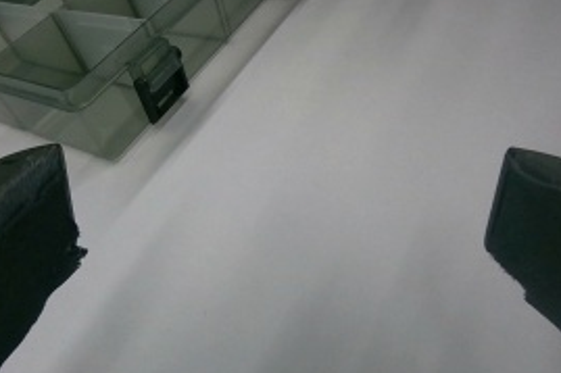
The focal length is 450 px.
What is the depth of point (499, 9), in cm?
21.5
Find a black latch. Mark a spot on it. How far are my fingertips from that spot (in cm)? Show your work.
Where the fingertips would meet: pixel (288, 191), depth: about 11.2 cm
Black latch: pixel (161, 84), depth: about 19.6 cm
Forward = object depth - fingertip depth = 19.6 - 11.2 = 8.4 cm
Right of the fingertips: about -4.7 cm
Down from the fingertips: about -4.5 cm
Distance = sqrt(forward^2 + right^2 + down^2) = sqrt(8.4^2 + (-4.7)^2 + (-4.5)^2) = 10.6 cm
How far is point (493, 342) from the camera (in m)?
0.121
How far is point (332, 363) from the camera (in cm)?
12.6
